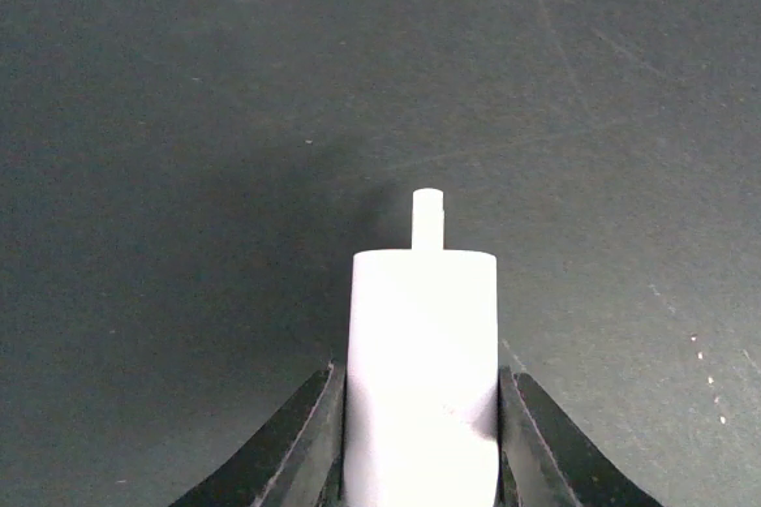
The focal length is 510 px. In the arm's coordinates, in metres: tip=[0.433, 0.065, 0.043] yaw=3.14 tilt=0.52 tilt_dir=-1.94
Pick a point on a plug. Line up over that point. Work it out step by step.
Plug: pixel (424, 349)
Going straight down, the gripper lands at: (421, 399)
Error right in the picture ≈ -0.002 m
Error up in the picture ≈ 0.012 m
Picture right, in the arm's axes = (cos(yaw), sin(yaw)) = (cos(3.14), sin(3.14)) = (-1.000, 0.002)
Picture up, in the arm's axes = (-sin(yaw), cos(yaw)) = (-0.002, -1.000)
Move = error right × picture right + error up × picture up = -0.002 × (-1.000, 0.002) + 0.012 × (-0.002, -1.000) = (0.002, -0.012) m
Target = tip + move = (0.433, 0.065) + (0.002, -0.012) = (0.435, 0.053) m
Distance to move = √(0.002² + (-0.012)²) = 0.012 m
Lined up before the move (within 0.02 m)? 0.012 < 0.02, so yes
